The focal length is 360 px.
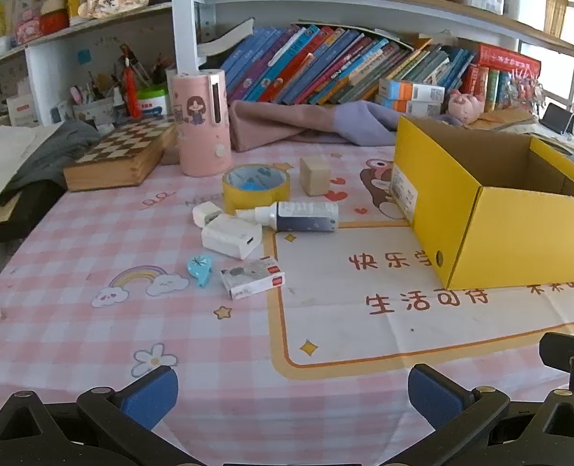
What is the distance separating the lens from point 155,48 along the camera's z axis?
2.757ft

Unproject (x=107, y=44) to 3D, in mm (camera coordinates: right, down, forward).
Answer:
(-512, -563, 831)

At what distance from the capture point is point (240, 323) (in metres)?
0.30

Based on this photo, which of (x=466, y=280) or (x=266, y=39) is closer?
(x=466, y=280)

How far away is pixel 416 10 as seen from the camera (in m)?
0.68

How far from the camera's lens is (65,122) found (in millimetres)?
611

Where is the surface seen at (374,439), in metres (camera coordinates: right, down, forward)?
(0.075, 0.174, 0.261)

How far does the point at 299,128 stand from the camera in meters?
0.67

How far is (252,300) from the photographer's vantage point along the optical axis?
323 millimetres

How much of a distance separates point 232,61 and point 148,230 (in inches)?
19.13

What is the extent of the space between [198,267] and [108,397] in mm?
262

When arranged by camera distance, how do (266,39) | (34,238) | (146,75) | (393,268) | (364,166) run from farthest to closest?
(146,75)
(266,39)
(364,166)
(34,238)
(393,268)

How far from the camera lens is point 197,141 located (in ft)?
1.71

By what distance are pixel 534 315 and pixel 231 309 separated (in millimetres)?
308

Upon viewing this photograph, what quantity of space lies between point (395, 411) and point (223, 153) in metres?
0.44

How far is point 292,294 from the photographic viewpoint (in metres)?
0.33

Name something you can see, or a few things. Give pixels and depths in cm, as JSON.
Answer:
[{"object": "wooden cube", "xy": [314, 176], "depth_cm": 47.5}, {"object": "small white-and-red box", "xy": [252, 278], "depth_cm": 32.5}, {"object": "small bottle", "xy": [293, 217], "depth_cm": 39.8}, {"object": "small white plug", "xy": [207, 213], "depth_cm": 40.9}, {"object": "blue clip", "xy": [200, 269], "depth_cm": 34.5}, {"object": "yellow tape roll", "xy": [256, 186], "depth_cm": 46.1}]

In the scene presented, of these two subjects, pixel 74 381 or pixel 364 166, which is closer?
pixel 74 381
